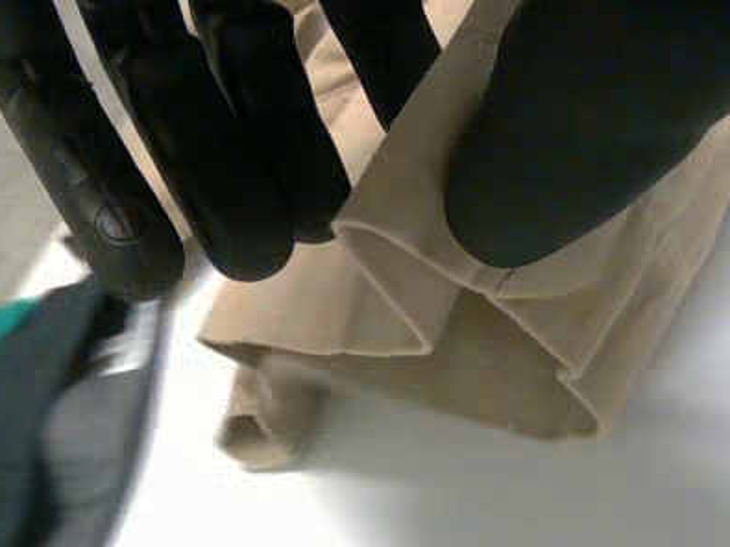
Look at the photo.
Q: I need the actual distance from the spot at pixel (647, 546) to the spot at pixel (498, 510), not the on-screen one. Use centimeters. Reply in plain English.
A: I'd say 4.1 cm.
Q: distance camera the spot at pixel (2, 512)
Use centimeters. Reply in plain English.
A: I'd say 31.5 cm.
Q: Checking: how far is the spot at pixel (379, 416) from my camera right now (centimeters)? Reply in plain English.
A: 23.8 cm or so.
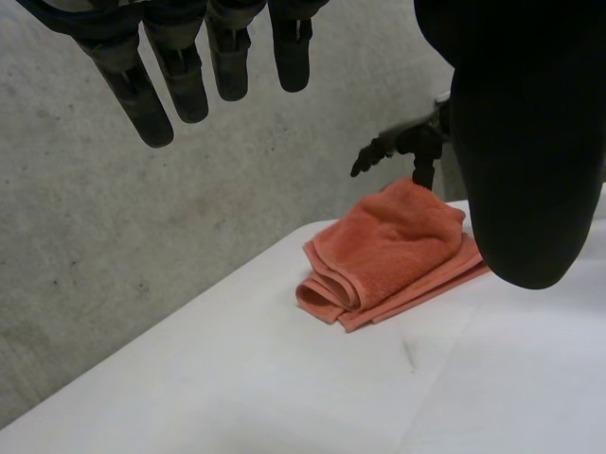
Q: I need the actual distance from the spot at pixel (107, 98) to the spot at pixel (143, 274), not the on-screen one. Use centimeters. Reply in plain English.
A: I'd say 32.2 cm.
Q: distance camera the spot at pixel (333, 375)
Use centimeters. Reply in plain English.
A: I'd say 36.0 cm.
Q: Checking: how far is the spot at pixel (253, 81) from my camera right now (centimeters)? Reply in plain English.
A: 89.7 cm or so.
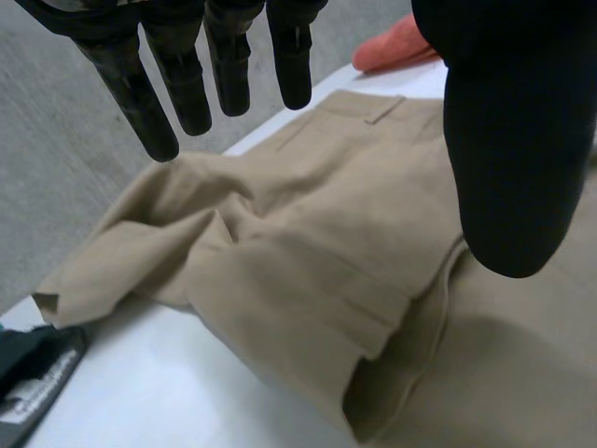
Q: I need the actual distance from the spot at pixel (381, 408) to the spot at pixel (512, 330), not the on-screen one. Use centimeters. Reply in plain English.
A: I'd say 6.6 cm.
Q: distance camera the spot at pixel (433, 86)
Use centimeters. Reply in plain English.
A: I'd say 45.1 cm.
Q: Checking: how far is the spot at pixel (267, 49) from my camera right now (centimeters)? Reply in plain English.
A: 79.1 cm or so.
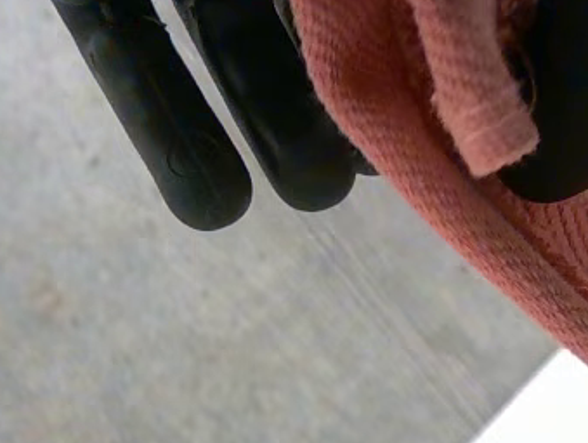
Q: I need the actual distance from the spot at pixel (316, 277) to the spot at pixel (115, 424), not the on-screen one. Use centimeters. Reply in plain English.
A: I'd say 24.3 cm.
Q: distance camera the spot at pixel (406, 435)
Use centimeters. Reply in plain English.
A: I'd say 73.4 cm.
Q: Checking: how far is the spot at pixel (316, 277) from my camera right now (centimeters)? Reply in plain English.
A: 73.5 cm or so.
